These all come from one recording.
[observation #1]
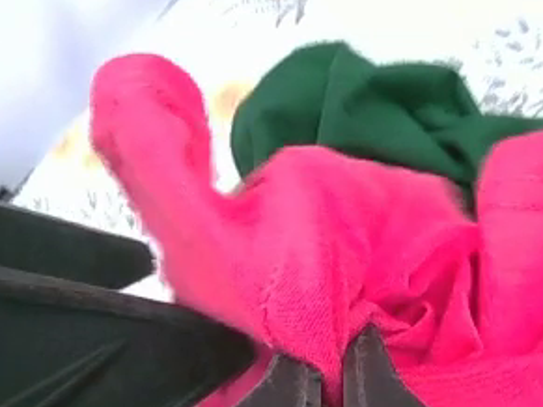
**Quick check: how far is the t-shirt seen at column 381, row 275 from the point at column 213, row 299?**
3.6 cm.

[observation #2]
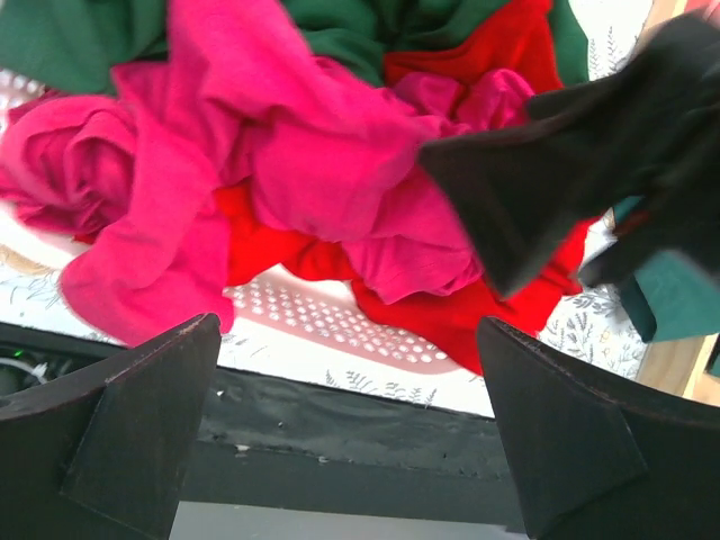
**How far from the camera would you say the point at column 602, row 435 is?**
7.7 cm.

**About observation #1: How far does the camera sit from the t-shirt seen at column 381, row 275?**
14.5 cm.

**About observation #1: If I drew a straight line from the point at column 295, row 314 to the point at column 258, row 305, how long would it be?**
0.8 cm.

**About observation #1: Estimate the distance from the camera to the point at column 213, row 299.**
15.5 cm.

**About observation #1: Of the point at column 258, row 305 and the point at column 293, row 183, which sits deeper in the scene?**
The point at column 293, row 183.

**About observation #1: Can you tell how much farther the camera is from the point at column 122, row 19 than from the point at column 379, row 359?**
62.7 cm.

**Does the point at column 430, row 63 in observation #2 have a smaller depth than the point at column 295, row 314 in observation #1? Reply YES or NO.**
NO.

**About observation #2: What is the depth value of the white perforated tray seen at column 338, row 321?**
33.2 cm.

